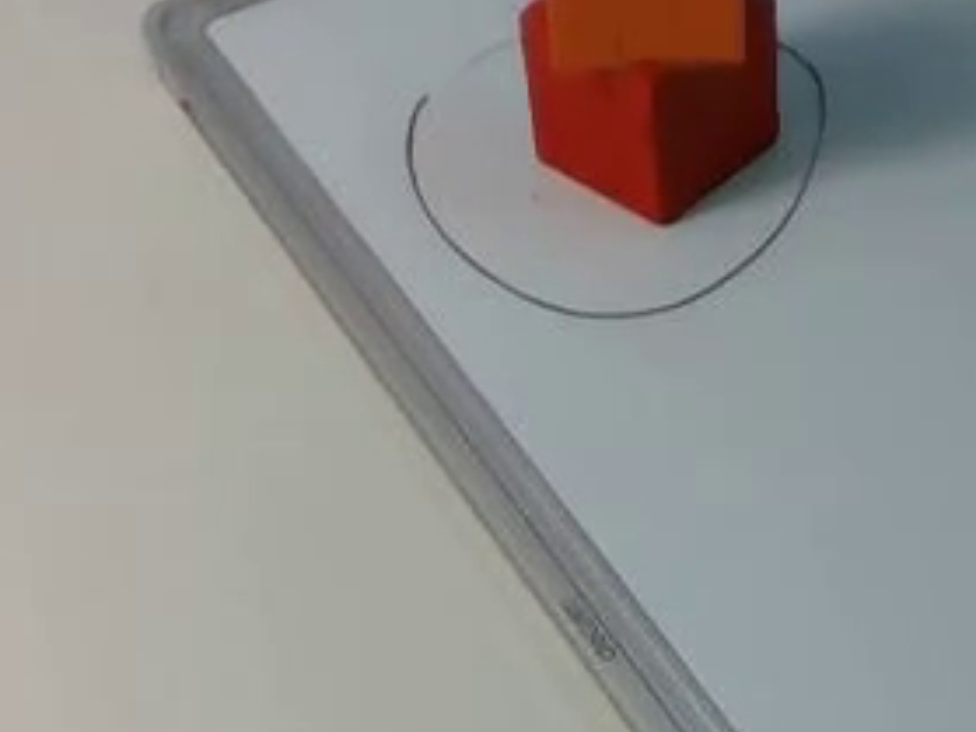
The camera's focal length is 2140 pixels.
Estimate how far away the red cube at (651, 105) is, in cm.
59.4
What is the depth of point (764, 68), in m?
0.589
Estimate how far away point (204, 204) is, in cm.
61.5
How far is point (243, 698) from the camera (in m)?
0.496
